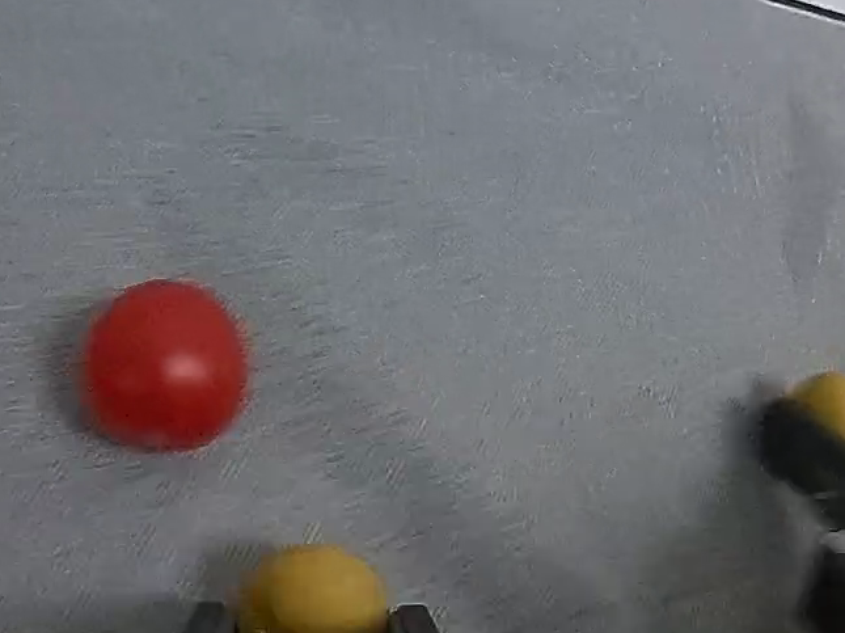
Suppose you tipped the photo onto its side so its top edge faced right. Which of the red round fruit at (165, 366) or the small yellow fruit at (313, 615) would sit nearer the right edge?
the red round fruit
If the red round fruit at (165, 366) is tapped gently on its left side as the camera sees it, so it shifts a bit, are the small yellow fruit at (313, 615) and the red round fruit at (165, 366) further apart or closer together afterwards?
closer together
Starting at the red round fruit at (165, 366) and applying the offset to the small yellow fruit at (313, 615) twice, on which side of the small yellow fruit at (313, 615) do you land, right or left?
right
